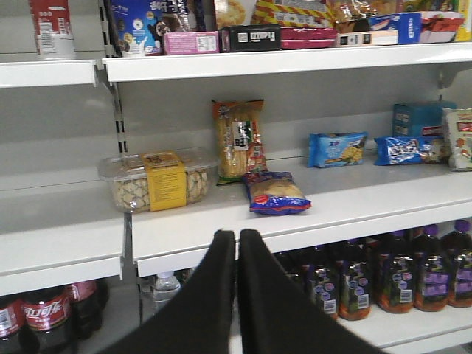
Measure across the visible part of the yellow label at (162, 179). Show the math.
Real span ≈ 7.2 cm
Opposite edges: (148, 182), (185, 175)
Apparent span = √((185 - 148)² + (182 - 175)²) = 38 px
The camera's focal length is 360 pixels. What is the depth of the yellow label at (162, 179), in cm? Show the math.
Distance from the camera = focal length × real span / apparent span = 360 × 7.2 / 38 = 68.2 cm
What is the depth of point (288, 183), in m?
0.723
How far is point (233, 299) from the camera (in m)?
0.104
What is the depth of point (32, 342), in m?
0.679
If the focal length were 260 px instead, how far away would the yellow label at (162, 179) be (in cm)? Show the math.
Distance from the camera = focal length × real span / apparent span = 260 × 7.2 / 38 = 49.3 cm
